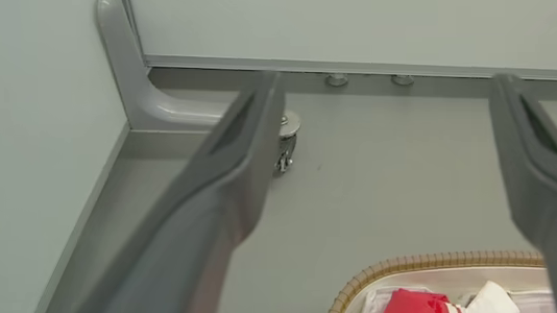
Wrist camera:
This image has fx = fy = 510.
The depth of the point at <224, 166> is 8.4 centimetres.
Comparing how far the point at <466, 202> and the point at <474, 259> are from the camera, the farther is the point at <466, 202>.
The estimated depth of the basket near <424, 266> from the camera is 44.4 centimetres.
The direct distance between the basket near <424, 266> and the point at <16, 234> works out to 33.9 centimetres.
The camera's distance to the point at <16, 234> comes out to 46.9 centimetres.
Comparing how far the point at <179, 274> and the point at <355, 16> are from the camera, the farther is the point at <355, 16>.
